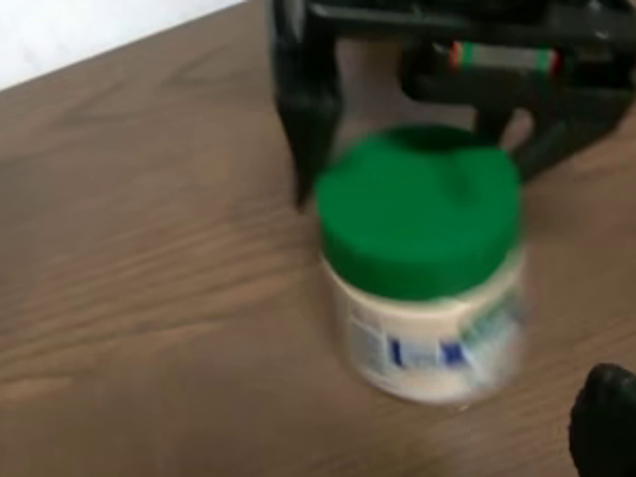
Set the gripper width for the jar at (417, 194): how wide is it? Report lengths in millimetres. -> 65 millimetres
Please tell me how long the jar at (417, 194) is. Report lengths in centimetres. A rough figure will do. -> 10 centimetres
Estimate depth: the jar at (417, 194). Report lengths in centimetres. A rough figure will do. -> 23 centimetres
